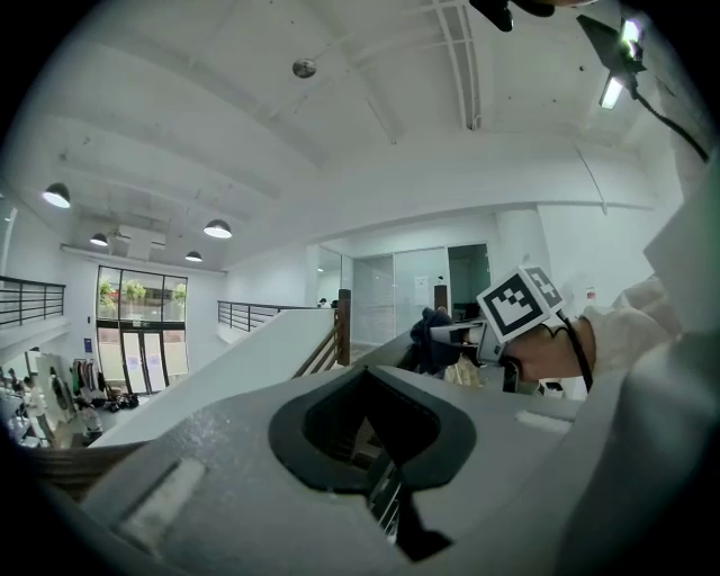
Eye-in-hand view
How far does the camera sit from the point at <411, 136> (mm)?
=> It's about 2022 millimetres away.
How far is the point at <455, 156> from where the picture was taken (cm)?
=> Somewhere near 174.7 centimetres.
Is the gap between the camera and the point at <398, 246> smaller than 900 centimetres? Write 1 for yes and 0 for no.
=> 1
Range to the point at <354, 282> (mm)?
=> It's about 4583 millimetres away.
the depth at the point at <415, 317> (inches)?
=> The camera is 145.9 inches from the point at <415, 317>.
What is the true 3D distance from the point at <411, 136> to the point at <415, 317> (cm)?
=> It comes to 344.0 centimetres.
